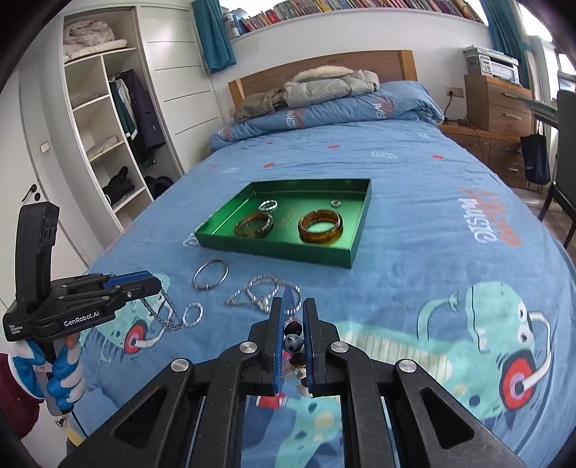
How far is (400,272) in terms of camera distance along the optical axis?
269 mm

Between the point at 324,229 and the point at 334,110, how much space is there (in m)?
1.105

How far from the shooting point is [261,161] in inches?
32.28

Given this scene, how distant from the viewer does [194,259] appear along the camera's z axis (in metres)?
0.403

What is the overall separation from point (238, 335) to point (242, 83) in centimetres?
205.6

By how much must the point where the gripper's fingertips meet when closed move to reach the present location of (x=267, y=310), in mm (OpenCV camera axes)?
(-34, 45, 142)

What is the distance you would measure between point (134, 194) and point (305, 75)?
140.5 cm

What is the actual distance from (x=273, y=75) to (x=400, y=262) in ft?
6.165

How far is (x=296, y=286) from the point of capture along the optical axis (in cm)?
29.3

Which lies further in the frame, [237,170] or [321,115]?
[321,115]

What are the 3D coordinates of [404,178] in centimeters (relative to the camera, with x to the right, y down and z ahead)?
(26.8, -16.4, 47.4)

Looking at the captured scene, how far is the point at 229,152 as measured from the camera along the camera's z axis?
3.881 ft

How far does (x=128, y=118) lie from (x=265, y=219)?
4.904 ft

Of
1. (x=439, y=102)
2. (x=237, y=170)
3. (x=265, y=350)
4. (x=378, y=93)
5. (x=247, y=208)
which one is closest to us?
(x=265, y=350)

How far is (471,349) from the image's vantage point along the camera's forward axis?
15.8 cm

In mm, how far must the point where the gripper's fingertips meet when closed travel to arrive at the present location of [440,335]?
177

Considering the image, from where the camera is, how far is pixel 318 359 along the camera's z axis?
6.7cm

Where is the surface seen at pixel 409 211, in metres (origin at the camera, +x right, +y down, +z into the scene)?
(0.212, -0.063, 0.364)

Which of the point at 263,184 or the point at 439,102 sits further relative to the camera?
the point at 439,102

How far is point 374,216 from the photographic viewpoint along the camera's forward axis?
0.376 metres

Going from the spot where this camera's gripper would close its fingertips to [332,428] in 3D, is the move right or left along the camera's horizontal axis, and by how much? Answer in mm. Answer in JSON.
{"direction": "right", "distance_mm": 35}

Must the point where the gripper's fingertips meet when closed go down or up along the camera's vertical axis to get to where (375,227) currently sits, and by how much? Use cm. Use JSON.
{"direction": "up", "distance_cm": 6.6}

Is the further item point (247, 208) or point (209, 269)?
point (247, 208)

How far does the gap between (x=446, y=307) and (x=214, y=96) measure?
2339mm

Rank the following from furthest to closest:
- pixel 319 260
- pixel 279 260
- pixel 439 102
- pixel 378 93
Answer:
pixel 439 102 → pixel 378 93 → pixel 279 260 → pixel 319 260

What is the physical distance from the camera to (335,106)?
3.696 ft

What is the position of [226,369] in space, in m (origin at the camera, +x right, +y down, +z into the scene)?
(-0.021, 0.038, 0.058)
